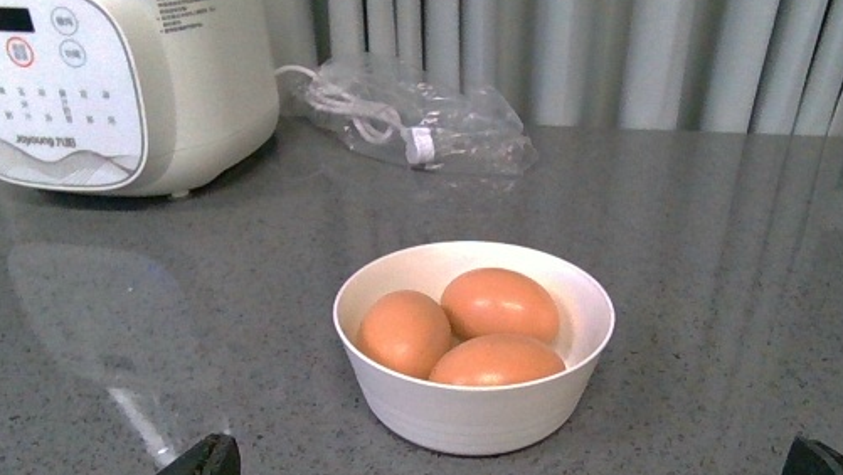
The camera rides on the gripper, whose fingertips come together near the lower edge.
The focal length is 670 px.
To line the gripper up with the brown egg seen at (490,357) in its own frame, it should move 0.9 cm right and 7.6 cm down.
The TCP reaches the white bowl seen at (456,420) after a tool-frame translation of 0.4 cm left, 9.2 cm down and 12.0 cm forward.
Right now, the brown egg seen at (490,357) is 15.8 cm from the gripper tips.
